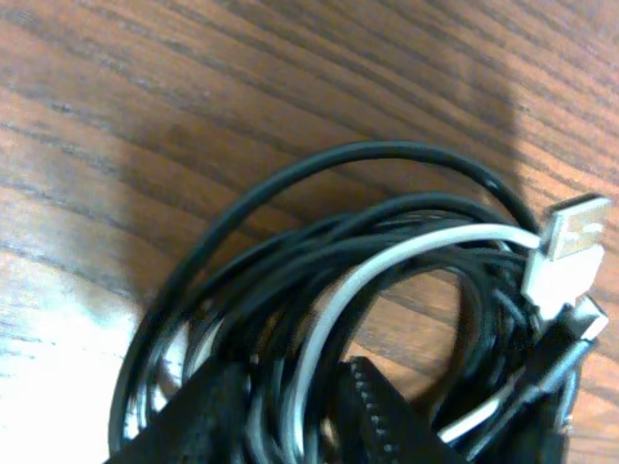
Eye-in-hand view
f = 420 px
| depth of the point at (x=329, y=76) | 11.1 cm |
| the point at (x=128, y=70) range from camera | 9.6 cm |
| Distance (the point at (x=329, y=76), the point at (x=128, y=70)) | 5.0 cm |
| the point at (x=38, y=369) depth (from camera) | 10.2 cm |
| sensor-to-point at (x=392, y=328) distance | 13.2 cm |
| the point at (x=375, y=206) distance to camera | 11.2 cm |
